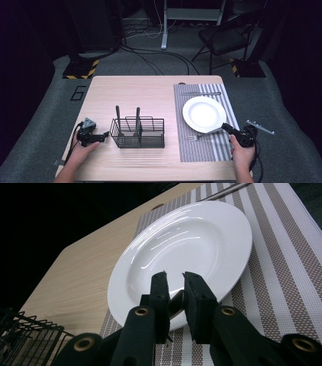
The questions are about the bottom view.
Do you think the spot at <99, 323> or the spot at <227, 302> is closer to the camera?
spot at <227, 302>
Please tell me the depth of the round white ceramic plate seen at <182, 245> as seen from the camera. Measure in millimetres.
272
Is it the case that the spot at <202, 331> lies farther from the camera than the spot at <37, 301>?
No.
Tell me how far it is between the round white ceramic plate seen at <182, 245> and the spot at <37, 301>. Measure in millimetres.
534
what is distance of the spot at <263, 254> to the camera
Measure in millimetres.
188
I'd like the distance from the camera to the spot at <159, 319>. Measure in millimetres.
77
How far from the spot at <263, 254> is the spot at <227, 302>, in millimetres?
71
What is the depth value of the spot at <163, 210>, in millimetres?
398
